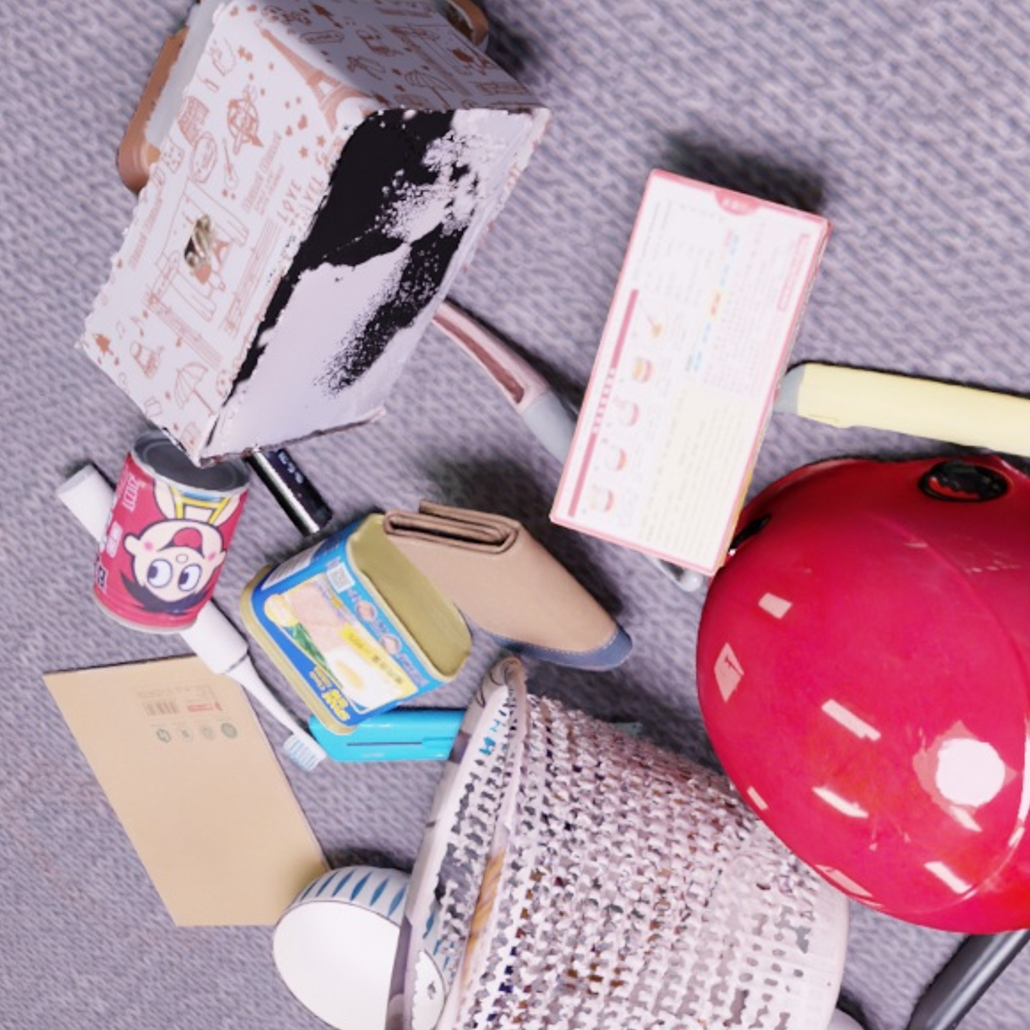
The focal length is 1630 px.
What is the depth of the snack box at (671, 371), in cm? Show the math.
Edges: (741, 194), (635, 551)
Real span ≈ 15.8 cm
Span in pixels = √((741 - 635)² + (551 - 194)²) = 372 px
Depth = focal length × real span / span in pixels = 1630 × 15.8 / 372 = 69.2 cm
